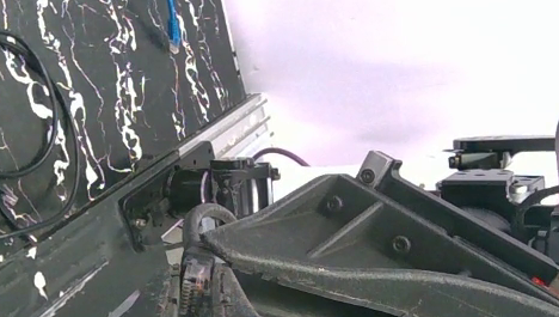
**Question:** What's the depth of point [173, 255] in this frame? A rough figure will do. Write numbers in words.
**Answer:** Sixty-five centimetres.

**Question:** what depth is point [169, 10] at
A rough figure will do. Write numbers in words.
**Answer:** Sixty-five centimetres.

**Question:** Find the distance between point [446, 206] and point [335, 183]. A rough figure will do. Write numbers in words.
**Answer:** Four centimetres.

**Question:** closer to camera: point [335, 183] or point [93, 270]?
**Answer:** Point [335, 183].

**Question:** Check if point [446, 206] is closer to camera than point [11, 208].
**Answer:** Yes.

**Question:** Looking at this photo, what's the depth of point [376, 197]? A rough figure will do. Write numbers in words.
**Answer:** Twenty centimetres.

